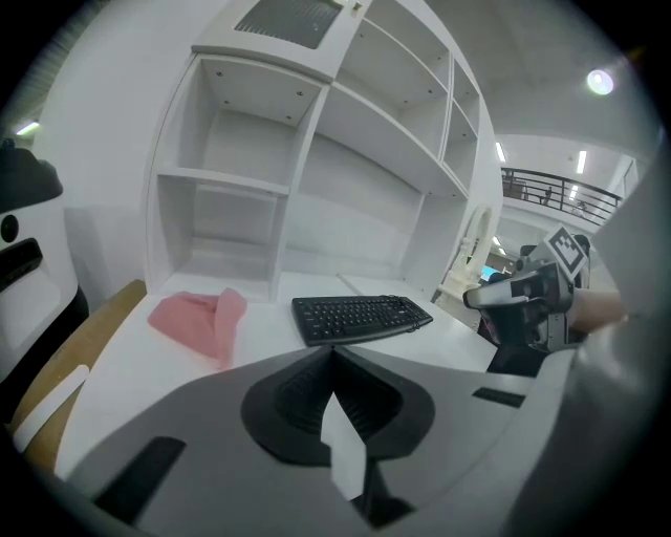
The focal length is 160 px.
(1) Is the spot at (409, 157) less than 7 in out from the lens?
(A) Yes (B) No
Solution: B
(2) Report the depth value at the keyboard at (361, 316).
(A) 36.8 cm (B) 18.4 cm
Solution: A
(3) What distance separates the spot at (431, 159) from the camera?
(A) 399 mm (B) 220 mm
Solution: A
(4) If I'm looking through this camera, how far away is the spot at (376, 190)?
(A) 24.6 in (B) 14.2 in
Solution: A
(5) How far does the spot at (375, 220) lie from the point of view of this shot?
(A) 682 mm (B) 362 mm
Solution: A
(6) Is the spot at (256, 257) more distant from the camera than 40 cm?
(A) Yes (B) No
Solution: A
